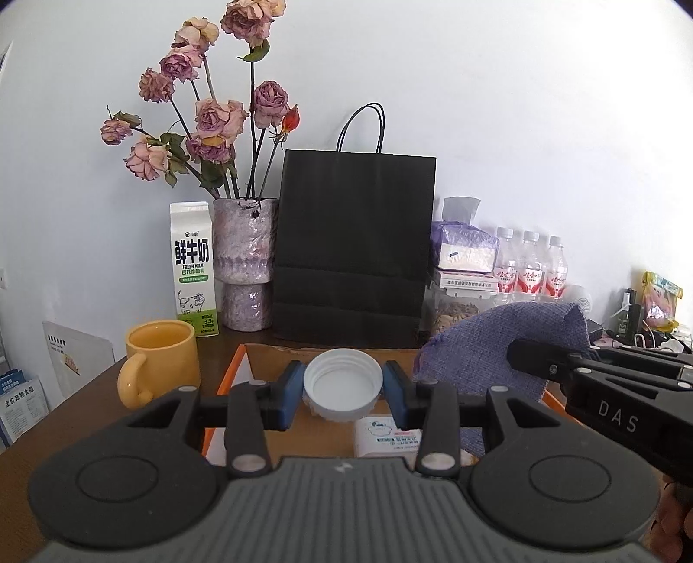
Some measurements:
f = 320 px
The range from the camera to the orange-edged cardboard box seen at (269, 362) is 37.2 cm.
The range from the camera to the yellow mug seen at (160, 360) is 32.0 cm.
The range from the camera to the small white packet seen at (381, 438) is 26.0 cm.
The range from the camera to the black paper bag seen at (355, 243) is 51.6 cm.
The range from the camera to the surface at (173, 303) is 69.8 cm.
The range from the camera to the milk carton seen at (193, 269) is 49.4 cm.
